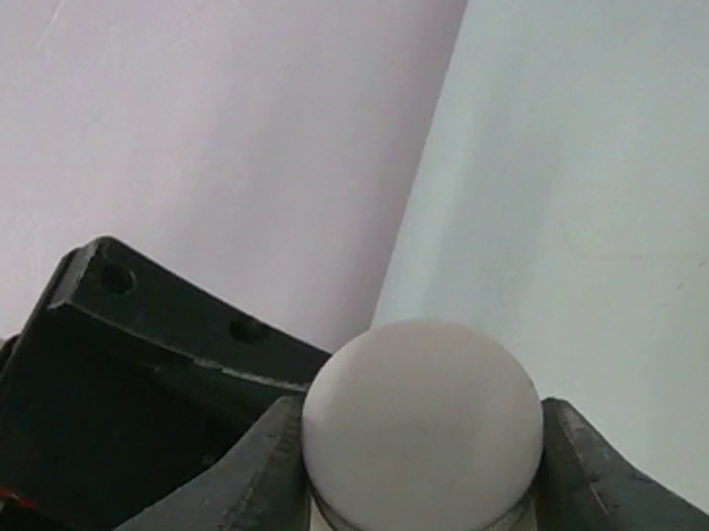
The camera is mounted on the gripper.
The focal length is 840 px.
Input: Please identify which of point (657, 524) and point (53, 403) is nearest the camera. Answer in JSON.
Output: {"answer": "point (657, 524)"}
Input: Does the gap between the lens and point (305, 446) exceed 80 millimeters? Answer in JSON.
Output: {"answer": true}
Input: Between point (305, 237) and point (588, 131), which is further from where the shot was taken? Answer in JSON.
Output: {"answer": "point (305, 237)"}
